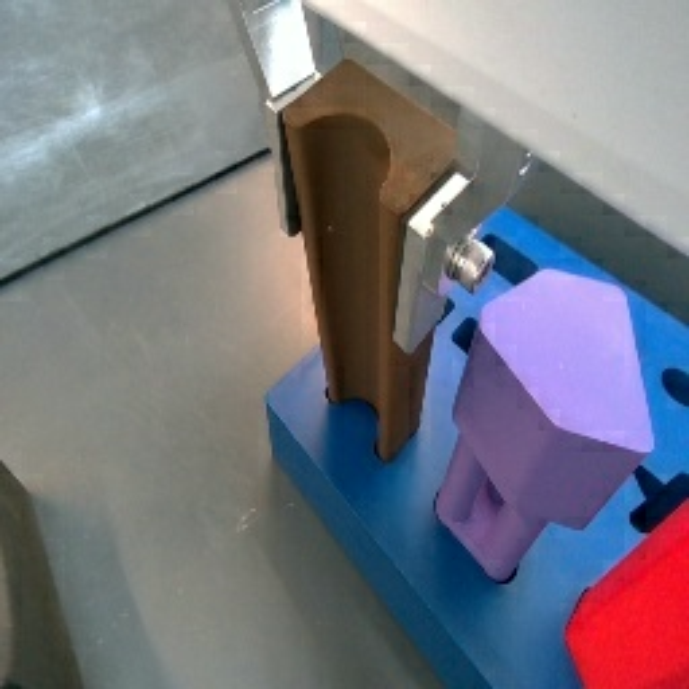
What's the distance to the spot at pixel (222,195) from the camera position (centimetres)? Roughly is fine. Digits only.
43
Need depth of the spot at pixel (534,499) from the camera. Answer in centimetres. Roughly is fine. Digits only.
14
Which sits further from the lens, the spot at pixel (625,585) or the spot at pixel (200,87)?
spot at pixel (200,87)
